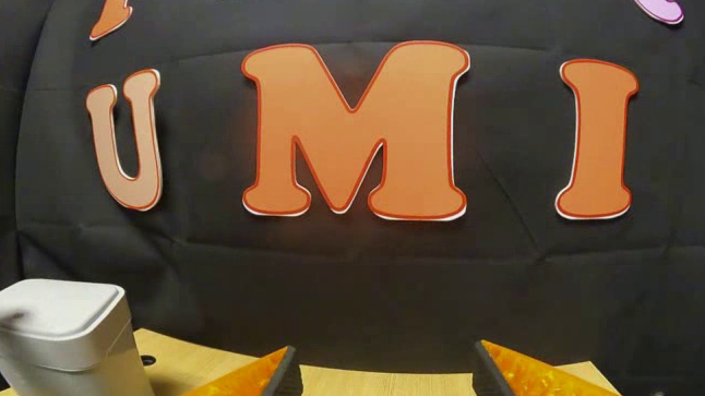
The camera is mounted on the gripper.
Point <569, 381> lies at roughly 3.6 inches from the camera.
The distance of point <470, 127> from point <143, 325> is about 37.2 inches.
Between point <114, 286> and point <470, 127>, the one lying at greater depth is point <470, 127>.
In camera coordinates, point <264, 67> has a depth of 22.3 inches.
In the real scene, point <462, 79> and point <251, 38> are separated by 15.5 inches, point to point.
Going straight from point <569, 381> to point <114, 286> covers 21.7 inches.
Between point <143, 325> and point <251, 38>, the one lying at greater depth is point <143, 325>.
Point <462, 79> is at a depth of 20.5 inches.
